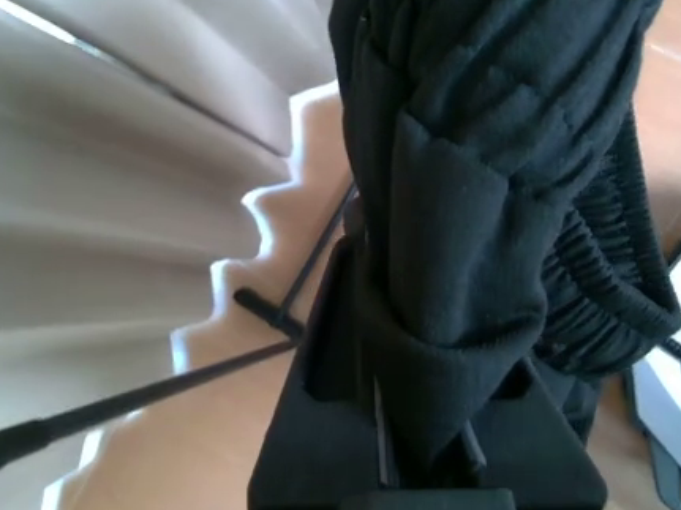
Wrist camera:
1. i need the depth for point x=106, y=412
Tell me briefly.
About 50.8cm.
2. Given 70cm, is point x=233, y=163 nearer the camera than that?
nope
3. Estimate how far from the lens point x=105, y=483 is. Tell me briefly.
Approximately 134.3cm.
